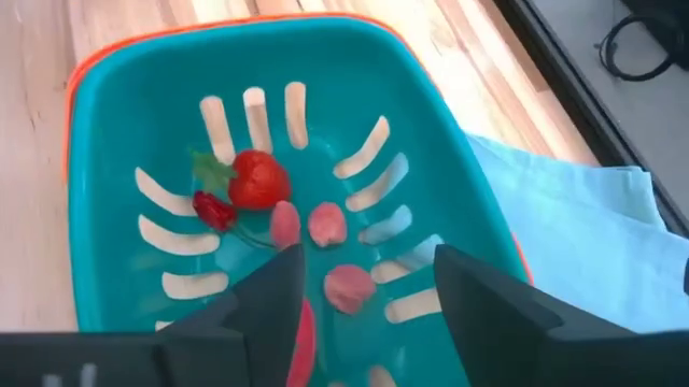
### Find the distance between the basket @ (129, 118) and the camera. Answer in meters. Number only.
0.169

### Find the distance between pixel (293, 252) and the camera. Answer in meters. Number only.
0.098

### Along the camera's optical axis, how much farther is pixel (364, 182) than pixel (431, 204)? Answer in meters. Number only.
0.053

